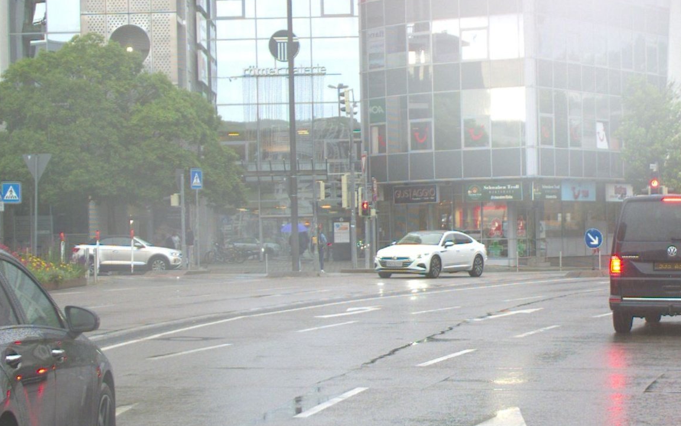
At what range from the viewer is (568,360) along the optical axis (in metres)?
20.9

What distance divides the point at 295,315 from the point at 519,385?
12.5 metres

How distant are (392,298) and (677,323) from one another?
9.61 m

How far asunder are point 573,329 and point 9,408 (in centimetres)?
1899

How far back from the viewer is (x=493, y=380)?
18383 mm

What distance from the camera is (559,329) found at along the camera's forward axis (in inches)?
1042

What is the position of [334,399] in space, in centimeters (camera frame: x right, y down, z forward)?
(-5, 152, 1658)

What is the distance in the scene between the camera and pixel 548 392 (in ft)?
56.3

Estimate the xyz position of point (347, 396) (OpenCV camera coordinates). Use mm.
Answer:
(59, 1525, 16949)

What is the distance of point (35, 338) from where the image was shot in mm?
7544

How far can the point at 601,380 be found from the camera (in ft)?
60.0

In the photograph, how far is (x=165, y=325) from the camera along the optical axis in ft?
90.9

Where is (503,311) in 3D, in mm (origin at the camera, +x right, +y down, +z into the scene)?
(2495, 1502, 31001)

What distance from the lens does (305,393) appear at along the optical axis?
17.5m

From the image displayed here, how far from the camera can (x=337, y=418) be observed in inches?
593

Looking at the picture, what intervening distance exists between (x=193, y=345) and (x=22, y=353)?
16280mm
